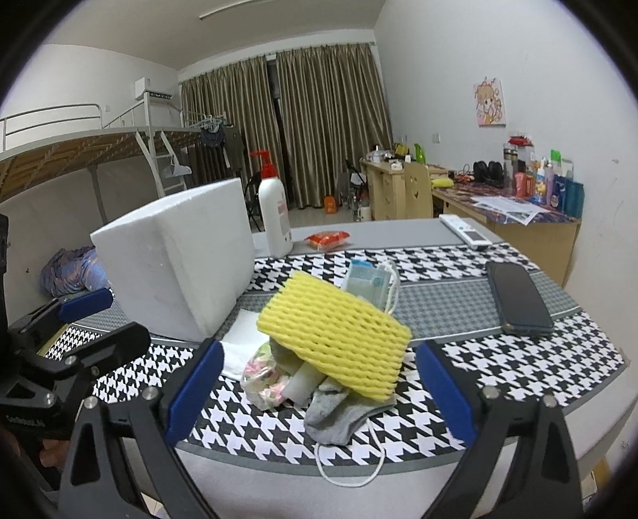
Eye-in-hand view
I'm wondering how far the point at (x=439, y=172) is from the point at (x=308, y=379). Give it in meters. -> 1.906m.
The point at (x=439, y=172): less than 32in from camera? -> No.
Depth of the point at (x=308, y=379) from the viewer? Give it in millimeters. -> 181mm.
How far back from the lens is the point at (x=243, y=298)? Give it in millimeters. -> 345mm.
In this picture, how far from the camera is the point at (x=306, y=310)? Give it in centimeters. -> 17.7cm.
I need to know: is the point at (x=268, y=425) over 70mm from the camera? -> Yes.
